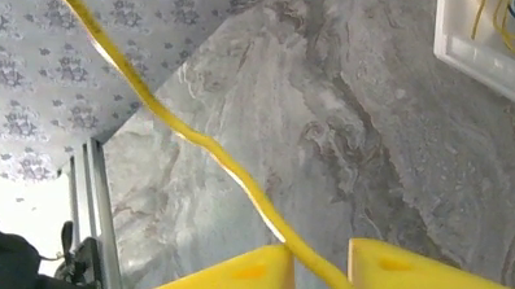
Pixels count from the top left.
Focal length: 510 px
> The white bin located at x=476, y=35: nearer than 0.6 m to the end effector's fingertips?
yep
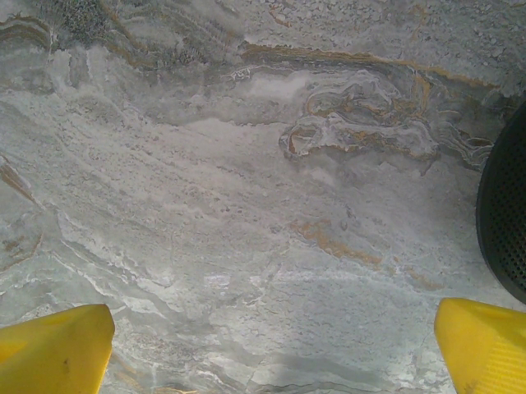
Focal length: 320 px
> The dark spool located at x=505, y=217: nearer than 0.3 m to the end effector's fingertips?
yep
